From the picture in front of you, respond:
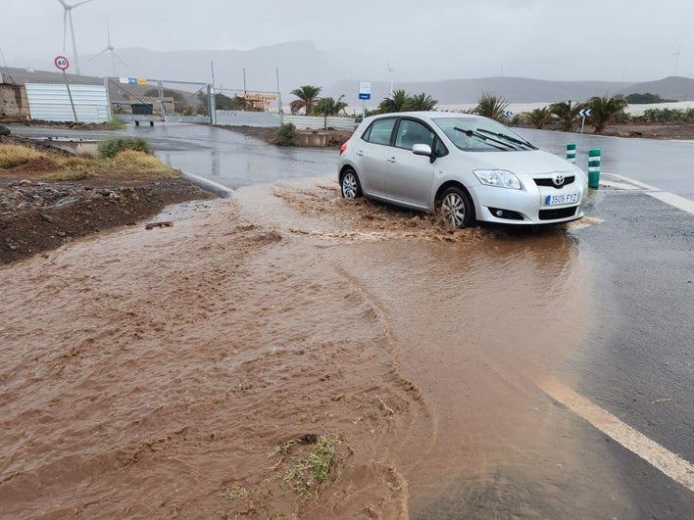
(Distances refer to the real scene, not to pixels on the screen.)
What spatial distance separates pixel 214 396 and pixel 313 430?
75cm

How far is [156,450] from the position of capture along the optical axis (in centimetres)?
267

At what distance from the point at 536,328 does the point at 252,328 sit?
232cm

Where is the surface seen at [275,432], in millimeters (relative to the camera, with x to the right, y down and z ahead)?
(-394, 956, 2770)

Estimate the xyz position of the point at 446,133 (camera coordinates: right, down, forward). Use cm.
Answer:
(144, -183, 722)

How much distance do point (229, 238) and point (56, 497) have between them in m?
4.67

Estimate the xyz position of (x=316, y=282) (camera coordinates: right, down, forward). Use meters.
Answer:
(-0.32, 0.23, 5.16)

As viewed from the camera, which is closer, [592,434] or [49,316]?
[592,434]

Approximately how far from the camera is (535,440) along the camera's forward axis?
269 centimetres

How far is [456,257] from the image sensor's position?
5.89 meters

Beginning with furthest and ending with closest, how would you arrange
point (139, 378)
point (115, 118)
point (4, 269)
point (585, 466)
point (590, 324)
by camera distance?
point (115, 118)
point (4, 269)
point (590, 324)
point (139, 378)
point (585, 466)

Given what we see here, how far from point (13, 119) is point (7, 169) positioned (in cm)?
2051

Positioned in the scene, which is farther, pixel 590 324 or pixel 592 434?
pixel 590 324

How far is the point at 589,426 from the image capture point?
2.80 metres

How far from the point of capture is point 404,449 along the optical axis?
2.63 metres

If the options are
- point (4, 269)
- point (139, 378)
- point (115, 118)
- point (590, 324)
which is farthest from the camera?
point (115, 118)

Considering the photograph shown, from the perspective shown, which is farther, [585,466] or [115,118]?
[115,118]

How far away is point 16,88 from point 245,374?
110ft

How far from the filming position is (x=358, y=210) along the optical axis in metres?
8.41

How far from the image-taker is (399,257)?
5.97 metres

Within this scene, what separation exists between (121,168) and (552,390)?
11.4 m

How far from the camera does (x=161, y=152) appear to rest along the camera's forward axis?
17.4 meters

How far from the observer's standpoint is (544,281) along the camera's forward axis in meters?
5.14
